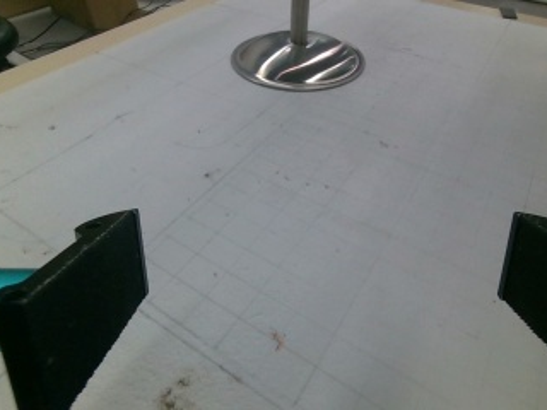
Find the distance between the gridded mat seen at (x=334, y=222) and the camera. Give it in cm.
24.9 cm
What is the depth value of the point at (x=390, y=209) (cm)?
25.7 cm
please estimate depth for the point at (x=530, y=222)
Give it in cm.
8.3 cm
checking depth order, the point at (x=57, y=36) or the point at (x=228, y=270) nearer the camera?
The point at (x=228, y=270)
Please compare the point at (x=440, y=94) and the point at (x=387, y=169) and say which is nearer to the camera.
The point at (x=387, y=169)
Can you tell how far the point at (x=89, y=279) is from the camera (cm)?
7.4 cm
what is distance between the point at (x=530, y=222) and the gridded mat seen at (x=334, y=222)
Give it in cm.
16.7 cm
